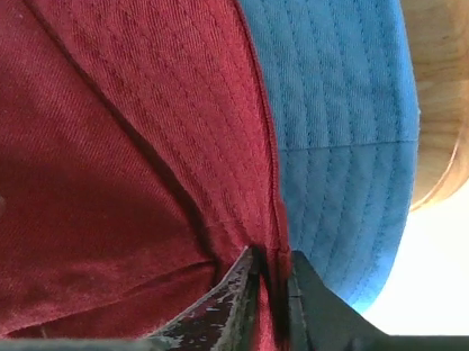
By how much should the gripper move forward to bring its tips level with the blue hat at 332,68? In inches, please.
~1.4 inches

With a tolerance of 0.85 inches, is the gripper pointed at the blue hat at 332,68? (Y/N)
N

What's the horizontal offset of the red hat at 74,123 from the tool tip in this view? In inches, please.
2.6 inches left

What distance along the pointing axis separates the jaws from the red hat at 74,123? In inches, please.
~1.2 inches

